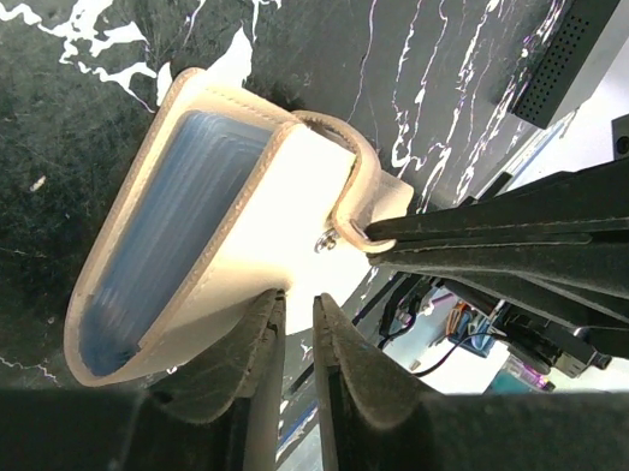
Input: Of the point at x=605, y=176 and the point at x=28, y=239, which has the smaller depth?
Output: I'd say the point at x=28, y=239.
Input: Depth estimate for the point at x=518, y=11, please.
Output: Looks like 0.263 m.
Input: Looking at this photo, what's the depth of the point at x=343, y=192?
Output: It's 0.139 m away.
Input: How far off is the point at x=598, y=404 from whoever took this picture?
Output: 0.034 m.
